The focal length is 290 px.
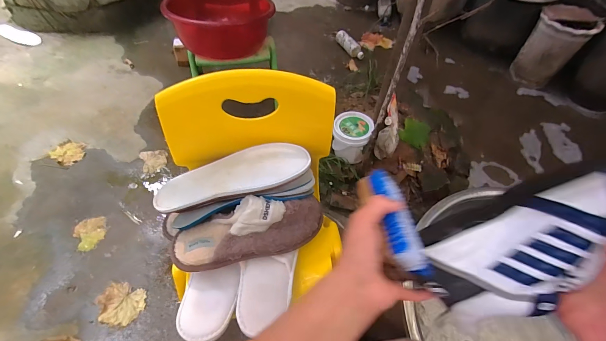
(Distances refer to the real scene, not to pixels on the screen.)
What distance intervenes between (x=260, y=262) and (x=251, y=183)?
139mm

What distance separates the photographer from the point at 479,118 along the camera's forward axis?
1371 millimetres

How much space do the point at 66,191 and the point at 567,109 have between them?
1870mm

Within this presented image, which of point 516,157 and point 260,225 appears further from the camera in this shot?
point 516,157

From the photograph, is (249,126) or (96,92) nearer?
(249,126)

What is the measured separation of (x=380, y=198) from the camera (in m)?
0.318

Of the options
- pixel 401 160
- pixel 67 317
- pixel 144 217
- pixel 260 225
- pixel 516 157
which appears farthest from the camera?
pixel 516 157

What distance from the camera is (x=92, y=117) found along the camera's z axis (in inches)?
41.84

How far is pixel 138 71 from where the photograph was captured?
4.125ft

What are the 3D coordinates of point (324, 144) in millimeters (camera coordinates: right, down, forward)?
(41, -49, 547)

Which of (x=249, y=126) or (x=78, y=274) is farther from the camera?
(x=78, y=274)

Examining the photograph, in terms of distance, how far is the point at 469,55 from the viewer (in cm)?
134.6

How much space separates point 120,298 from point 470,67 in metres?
1.599

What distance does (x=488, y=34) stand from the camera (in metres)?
1.326

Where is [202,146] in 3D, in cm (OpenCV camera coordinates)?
(-18.0, -4.4, 52.4)

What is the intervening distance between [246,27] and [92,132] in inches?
25.54

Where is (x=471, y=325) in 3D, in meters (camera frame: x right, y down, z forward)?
(0.182, 0.167, 0.315)

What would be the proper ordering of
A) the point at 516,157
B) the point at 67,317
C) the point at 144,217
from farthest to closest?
the point at 516,157 → the point at 144,217 → the point at 67,317

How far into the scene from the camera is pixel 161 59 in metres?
1.332

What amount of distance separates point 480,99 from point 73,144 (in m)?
1.662

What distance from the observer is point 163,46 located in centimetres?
139.2

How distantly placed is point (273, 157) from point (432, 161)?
2.346ft

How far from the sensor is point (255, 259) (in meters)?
0.508
